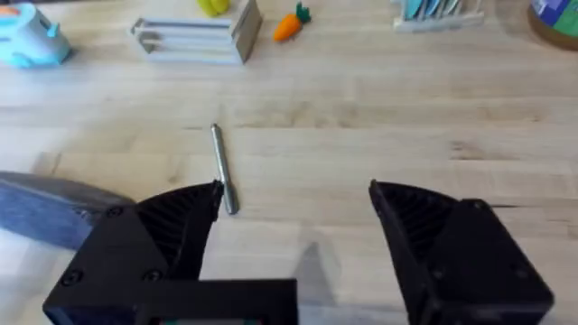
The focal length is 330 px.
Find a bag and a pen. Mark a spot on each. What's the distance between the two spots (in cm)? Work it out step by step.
Bag: pixel (54, 208), depth ≈ 37.0 cm
Pen: pixel (223, 171), depth ≈ 44.4 cm
Gap in the image plane ≈ 17.8 cm
Depth gap = 44.4 - 37.0 = 7.4 cm
Total distance = √(gap in the image plane² + depth gap²) = √(17.8² + 7.4²) = 19.3 cm
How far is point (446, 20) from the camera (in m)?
0.490
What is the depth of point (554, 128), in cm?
40.1
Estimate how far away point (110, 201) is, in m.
0.402
